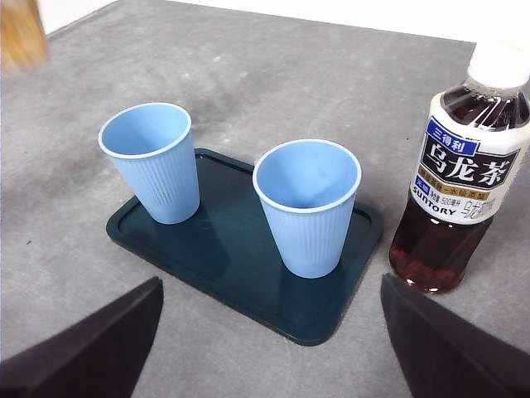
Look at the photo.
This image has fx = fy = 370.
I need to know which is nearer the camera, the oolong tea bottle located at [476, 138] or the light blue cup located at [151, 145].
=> the oolong tea bottle
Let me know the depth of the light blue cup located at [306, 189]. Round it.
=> 34 cm
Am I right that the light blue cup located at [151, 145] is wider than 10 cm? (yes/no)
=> no
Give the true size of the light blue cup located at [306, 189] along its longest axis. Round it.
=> 11 cm
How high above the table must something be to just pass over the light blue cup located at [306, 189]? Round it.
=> 11 cm
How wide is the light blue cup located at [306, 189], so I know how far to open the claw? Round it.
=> 7 cm
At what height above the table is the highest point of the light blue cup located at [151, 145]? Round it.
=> 11 cm
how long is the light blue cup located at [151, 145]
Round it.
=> 12 cm
